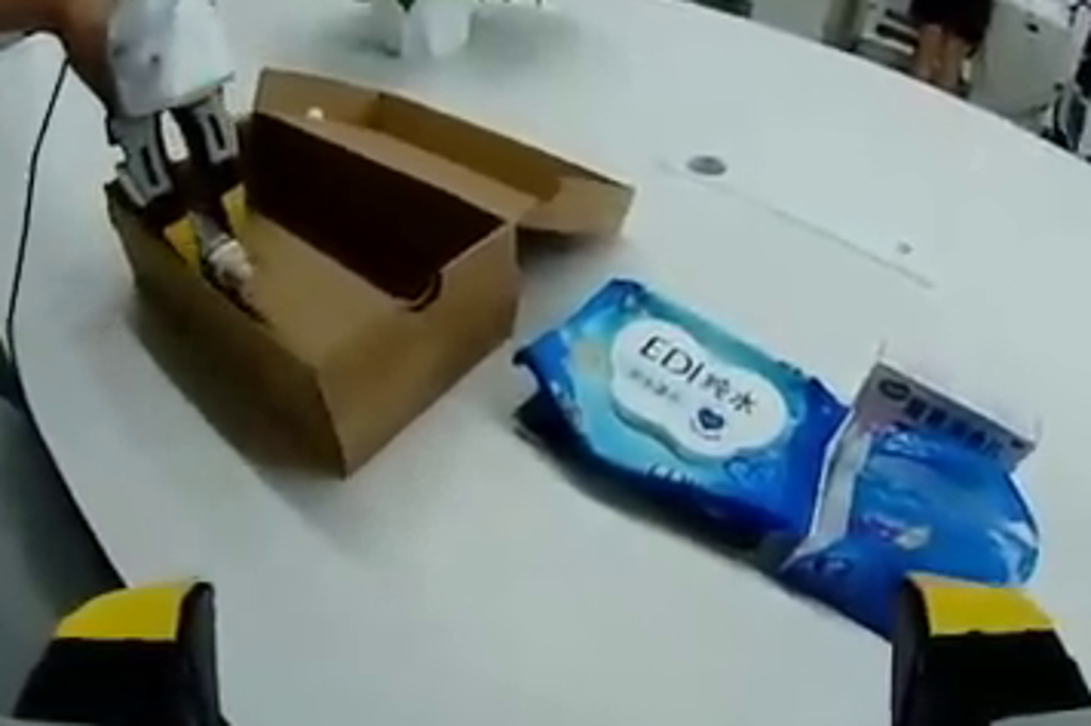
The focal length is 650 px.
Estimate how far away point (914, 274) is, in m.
0.511
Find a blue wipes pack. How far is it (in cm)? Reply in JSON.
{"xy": [654, 396], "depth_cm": 35.1}
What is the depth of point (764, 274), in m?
0.500
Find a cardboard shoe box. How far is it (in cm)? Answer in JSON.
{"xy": [387, 219], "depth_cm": 44.7}
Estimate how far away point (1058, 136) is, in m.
2.048
